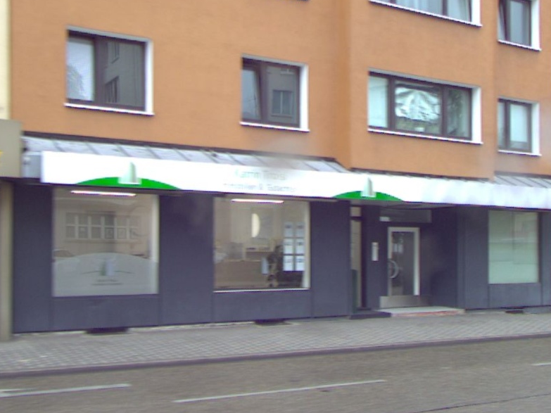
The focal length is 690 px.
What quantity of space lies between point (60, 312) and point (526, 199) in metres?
11.7

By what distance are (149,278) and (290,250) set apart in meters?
5.46

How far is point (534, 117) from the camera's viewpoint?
1950 cm

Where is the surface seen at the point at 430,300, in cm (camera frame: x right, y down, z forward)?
(401, 238, 1826)

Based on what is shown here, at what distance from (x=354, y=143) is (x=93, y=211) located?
714 centimetres

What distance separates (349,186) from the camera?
14714 millimetres

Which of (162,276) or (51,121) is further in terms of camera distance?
(162,276)

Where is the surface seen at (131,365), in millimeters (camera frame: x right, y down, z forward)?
(-2125, 2256, 10029)

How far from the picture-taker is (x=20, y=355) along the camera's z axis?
9902mm

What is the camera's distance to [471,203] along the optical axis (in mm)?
18214

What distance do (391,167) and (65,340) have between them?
8.35m

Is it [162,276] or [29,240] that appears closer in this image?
[29,240]

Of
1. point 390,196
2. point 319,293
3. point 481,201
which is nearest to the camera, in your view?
point 319,293

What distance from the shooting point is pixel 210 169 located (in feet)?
42.4

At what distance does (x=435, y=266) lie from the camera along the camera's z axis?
18.3m

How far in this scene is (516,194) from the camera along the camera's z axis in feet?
58.0

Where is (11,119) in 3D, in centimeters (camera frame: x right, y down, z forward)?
(-430, -136, 1112)

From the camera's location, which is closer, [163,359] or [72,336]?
[163,359]

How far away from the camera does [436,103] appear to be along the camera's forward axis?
56.1ft

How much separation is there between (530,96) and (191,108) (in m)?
10.4

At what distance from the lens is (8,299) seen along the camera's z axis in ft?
38.4

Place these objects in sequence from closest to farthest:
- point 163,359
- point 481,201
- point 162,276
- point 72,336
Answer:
point 163,359 < point 72,336 < point 162,276 < point 481,201

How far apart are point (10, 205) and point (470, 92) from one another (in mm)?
11330
